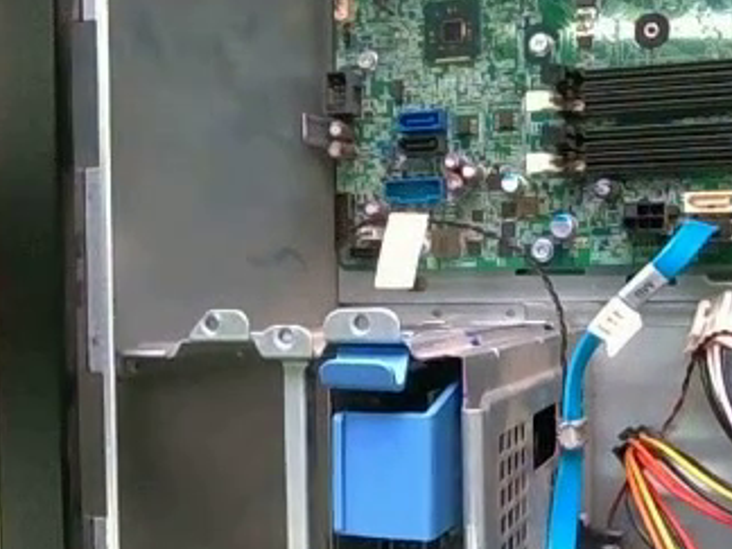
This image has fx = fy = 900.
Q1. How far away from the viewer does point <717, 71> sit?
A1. Estimated at 28.6 cm.

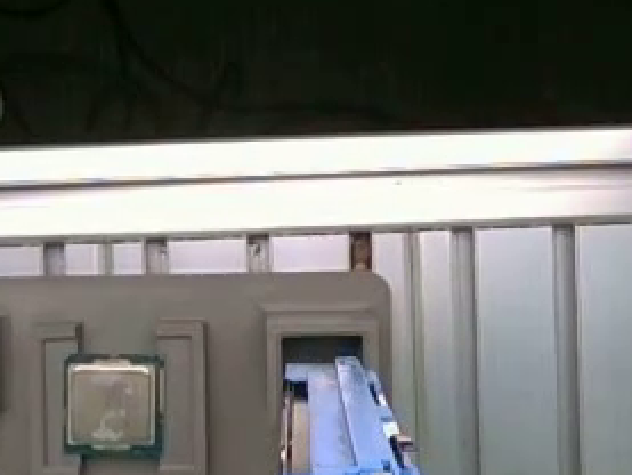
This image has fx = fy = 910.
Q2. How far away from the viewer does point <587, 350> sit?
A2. Estimated at 36.0 cm.

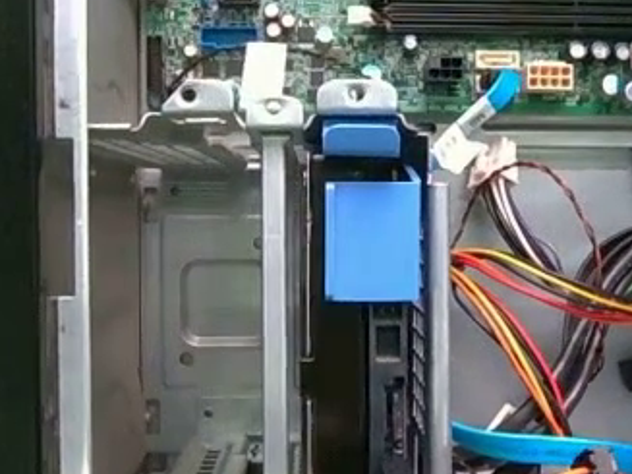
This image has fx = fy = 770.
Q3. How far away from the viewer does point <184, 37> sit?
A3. Estimated at 30.7 cm.

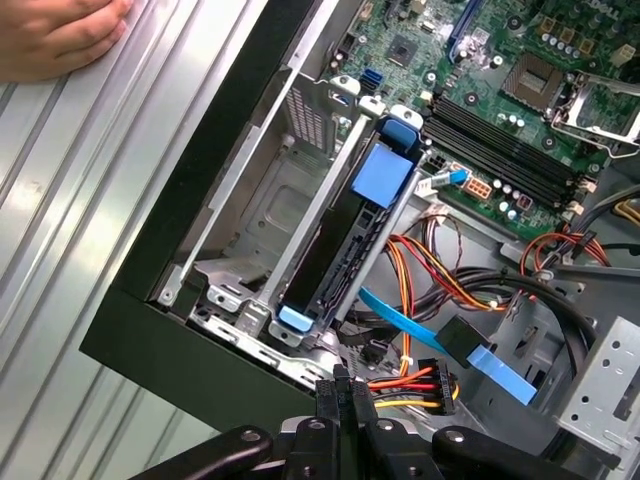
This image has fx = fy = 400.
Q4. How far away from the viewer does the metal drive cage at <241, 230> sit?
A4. Estimated at 34.9 cm.

